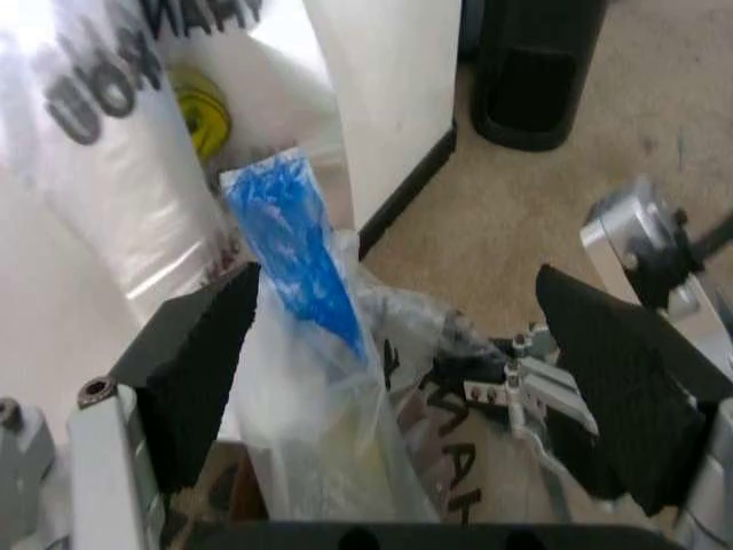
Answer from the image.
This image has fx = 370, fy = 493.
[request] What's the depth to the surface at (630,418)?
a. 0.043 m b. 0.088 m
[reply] b
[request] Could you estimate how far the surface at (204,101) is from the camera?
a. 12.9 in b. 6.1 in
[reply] a
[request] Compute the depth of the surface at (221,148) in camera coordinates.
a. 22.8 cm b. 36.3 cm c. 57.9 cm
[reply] b
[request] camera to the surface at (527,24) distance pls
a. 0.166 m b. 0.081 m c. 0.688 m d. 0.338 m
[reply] c
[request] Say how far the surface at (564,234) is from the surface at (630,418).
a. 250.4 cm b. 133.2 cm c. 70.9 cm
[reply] c
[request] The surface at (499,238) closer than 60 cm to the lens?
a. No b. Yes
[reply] a
